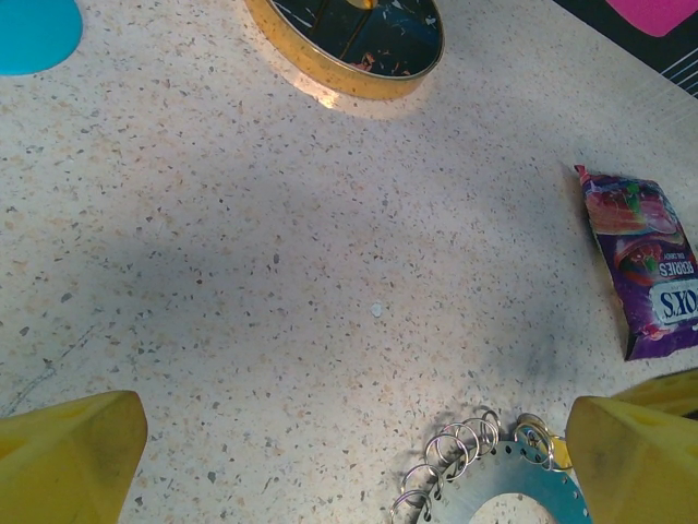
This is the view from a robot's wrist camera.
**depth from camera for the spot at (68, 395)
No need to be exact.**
Looks like 17 cm.

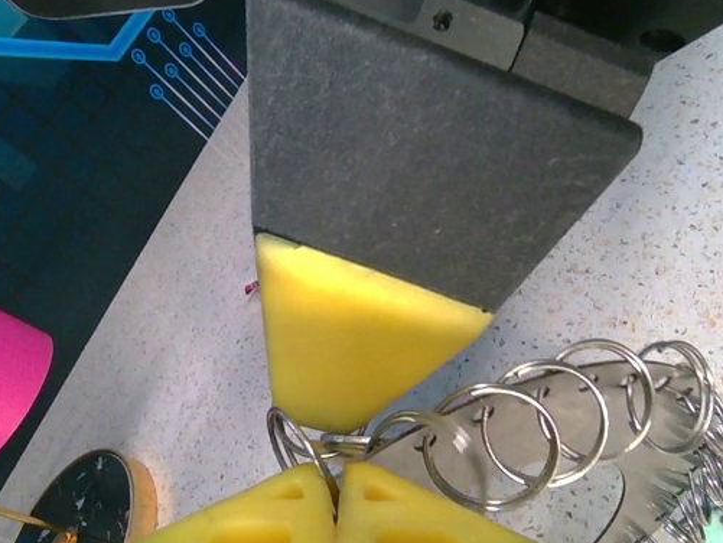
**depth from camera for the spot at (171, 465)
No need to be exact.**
Looks like 40 cm.

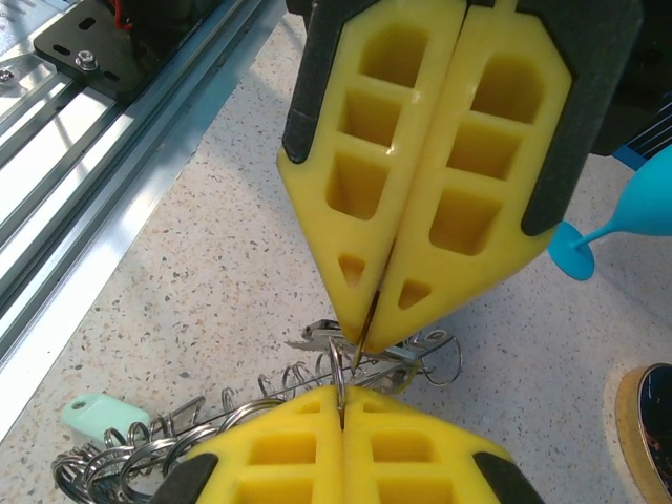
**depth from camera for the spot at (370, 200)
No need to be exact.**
Looks like 8 cm.

